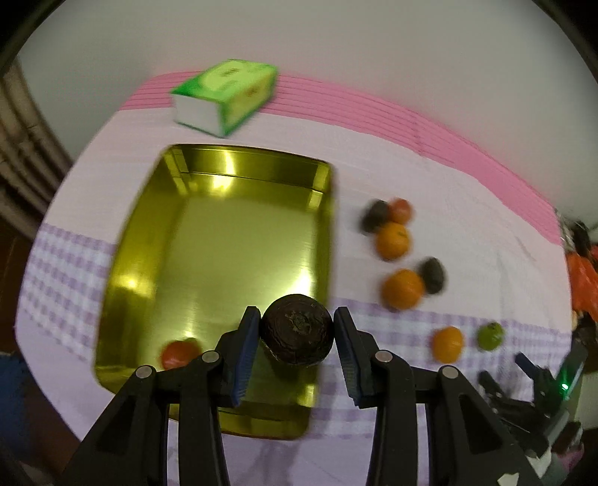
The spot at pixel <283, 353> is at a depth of 10.5 cm.
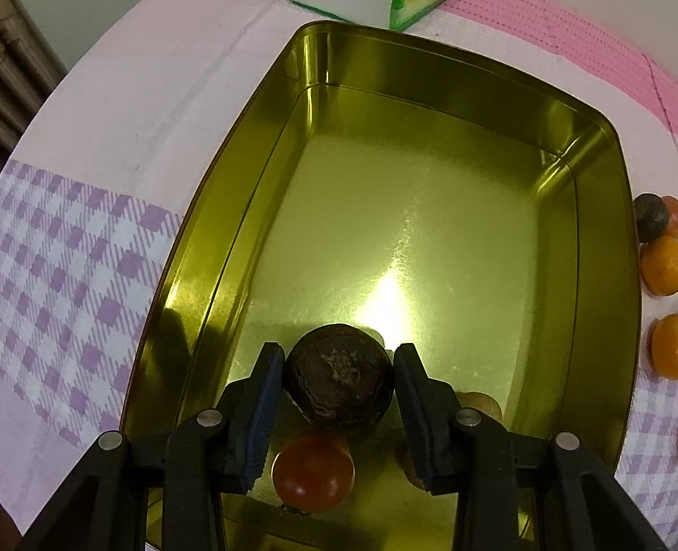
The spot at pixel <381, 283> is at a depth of 15.0 cm.
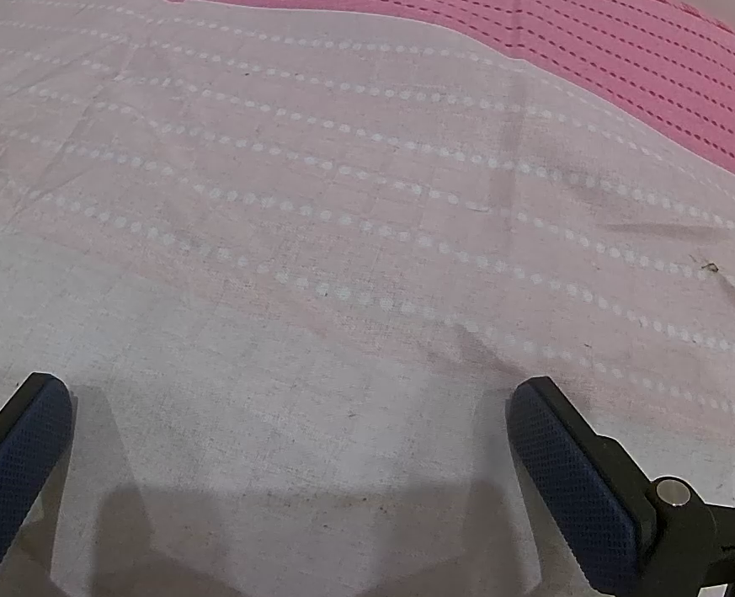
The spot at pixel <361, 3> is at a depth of 19.2 cm.
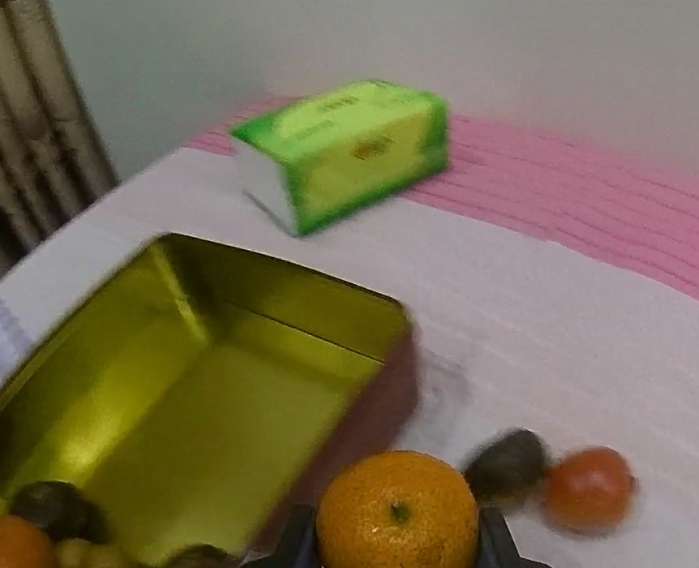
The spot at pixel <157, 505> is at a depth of 19.9 cm.
